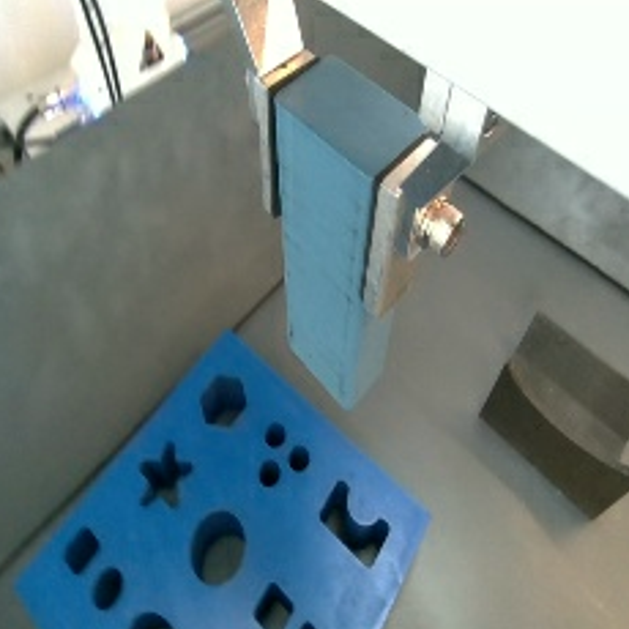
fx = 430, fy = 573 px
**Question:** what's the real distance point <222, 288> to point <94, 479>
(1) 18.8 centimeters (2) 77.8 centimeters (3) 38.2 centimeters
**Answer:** 1

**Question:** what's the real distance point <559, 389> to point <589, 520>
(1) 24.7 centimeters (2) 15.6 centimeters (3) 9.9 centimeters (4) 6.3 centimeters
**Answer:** 3

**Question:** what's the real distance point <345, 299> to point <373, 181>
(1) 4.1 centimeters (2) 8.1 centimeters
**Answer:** 1

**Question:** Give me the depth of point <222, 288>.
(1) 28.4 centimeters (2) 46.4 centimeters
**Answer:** 2

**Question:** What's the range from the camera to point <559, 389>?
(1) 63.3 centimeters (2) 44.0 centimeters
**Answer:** 2

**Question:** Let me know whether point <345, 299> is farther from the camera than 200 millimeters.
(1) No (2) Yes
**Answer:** 1

